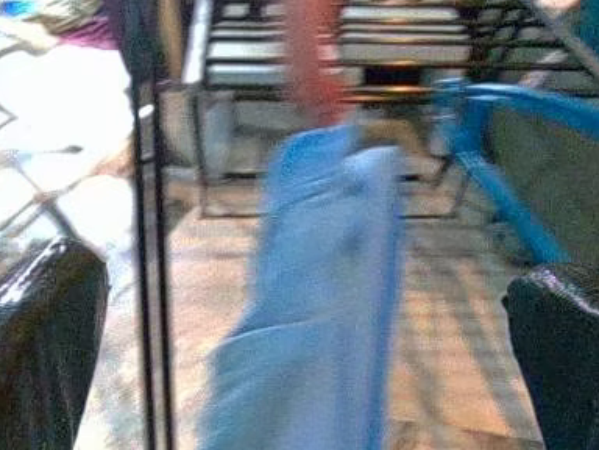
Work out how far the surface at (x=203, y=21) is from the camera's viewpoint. 855 mm
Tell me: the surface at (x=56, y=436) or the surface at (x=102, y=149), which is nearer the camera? the surface at (x=56, y=436)
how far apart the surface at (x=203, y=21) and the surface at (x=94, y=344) 816 mm
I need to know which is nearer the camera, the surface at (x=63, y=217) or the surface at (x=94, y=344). the surface at (x=94, y=344)
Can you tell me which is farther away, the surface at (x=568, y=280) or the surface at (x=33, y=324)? the surface at (x=568, y=280)
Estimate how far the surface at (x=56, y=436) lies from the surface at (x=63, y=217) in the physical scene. 1088 mm
